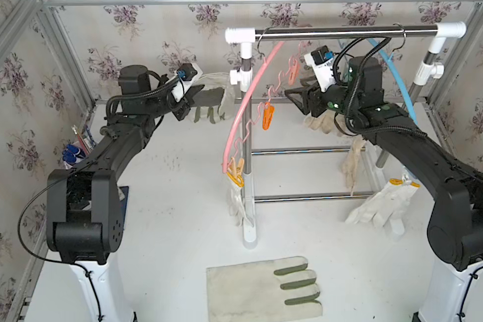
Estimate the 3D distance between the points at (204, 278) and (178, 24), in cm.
70.7
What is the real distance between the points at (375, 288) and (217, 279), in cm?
36.6
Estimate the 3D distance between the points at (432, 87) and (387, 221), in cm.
59.1
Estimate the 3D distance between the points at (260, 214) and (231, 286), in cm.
19.5
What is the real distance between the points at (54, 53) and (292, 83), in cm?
71.3
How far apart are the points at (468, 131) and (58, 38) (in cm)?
125.2
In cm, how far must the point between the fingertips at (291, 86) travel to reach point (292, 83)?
1.9
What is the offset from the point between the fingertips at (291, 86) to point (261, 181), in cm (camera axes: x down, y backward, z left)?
24.6, -12.3, 7.2
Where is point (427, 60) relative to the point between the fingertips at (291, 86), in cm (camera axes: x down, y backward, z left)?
-3.0, 16.0, -25.1
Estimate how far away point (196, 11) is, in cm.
104.2
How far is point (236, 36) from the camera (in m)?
0.65
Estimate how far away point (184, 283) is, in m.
0.95
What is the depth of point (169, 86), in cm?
83.3
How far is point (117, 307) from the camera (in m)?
0.61
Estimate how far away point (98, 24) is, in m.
1.05
